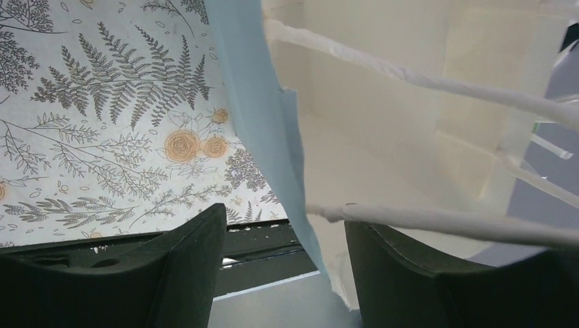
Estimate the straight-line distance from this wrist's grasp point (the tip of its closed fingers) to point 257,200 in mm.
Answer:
291

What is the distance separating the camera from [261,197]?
0.439 m

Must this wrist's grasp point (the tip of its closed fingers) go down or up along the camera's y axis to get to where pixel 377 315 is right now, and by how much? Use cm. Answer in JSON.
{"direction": "down", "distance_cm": 2.9}

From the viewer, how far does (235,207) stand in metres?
0.418

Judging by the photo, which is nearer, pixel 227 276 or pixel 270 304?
pixel 227 276

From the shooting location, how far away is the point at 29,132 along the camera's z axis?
0.261m

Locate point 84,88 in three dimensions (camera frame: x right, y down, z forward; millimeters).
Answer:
(-193, -73, 271)

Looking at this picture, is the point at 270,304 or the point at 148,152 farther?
the point at 270,304

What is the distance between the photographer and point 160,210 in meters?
0.357

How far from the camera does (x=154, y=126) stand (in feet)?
1.043

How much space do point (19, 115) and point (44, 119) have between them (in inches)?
0.66

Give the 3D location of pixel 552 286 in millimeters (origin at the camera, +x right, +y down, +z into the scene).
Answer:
(33, 15, 36)

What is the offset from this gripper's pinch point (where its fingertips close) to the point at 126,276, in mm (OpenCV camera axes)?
(-31, 3, -91)

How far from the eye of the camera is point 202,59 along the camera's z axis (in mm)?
319

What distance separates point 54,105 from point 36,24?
0.066 meters

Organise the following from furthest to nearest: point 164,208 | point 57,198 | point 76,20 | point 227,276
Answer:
point 227,276
point 164,208
point 57,198
point 76,20

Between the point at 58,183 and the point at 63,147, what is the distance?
3.8 cm

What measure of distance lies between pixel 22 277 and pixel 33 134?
30.1 centimetres

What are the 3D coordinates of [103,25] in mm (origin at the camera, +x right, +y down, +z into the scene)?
(-169, -127, 261)

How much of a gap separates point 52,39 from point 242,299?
43.0cm

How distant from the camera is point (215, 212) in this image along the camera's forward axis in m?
0.127

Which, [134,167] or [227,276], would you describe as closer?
[134,167]

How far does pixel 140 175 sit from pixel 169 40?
0.149m

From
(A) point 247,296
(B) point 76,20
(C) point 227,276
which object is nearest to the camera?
(B) point 76,20

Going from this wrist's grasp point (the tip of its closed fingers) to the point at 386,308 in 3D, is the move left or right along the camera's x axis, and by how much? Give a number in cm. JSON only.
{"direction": "right", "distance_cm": 3.0}

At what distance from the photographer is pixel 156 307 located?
0.234ft

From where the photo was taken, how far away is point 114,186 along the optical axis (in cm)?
31.8
